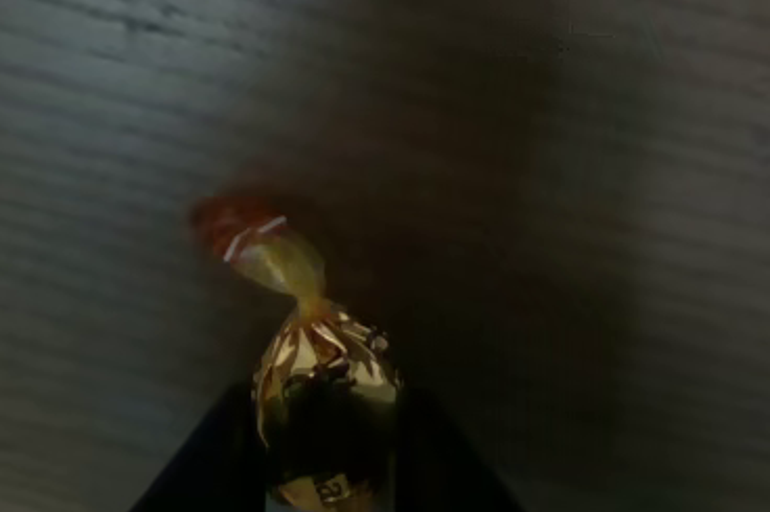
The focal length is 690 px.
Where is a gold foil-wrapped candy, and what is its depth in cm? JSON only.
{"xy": [327, 379], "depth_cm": 8.5}
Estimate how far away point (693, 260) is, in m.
0.09
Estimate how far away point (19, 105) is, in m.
0.09
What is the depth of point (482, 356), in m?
0.09
